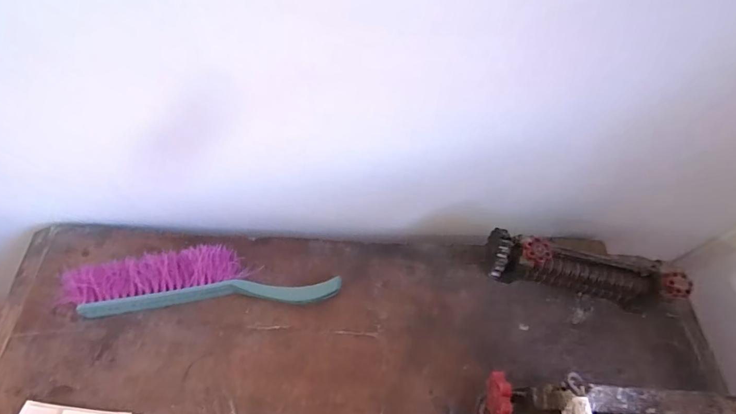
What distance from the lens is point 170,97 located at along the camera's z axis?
1.76 m

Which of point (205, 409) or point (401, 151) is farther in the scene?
point (401, 151)

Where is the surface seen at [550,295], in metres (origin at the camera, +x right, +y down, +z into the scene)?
(0.268, 0.131, 0.600)

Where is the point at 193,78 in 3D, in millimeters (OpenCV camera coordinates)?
(-765, -566, 1737)

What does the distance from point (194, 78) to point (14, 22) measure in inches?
24.29

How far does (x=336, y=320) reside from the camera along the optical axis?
54.8cm

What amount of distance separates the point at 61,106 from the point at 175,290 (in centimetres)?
144.5

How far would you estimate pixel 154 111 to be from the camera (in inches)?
68.90

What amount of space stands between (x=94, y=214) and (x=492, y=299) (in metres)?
1.82

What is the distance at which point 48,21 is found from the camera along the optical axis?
130.1 cm

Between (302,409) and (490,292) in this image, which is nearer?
(302,409)

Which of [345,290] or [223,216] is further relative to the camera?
[223,216]

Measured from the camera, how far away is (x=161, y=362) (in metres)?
0.50

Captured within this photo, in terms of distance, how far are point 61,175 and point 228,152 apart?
699 millimetres

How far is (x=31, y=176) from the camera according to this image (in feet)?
4.88

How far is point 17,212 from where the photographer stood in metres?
1.43

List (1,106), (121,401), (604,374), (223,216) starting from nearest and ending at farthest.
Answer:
(121,401)
(604,374)
(1,106)
(223,216)

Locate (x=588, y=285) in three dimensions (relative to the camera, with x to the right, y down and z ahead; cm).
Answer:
(31.3, 11.2, 58.3)

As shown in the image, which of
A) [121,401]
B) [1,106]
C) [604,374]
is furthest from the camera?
[1,106]

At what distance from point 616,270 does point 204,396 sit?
564 mm

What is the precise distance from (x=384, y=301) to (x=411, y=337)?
61 millimetres

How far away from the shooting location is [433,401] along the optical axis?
20.01 inches

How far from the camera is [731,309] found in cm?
71.5
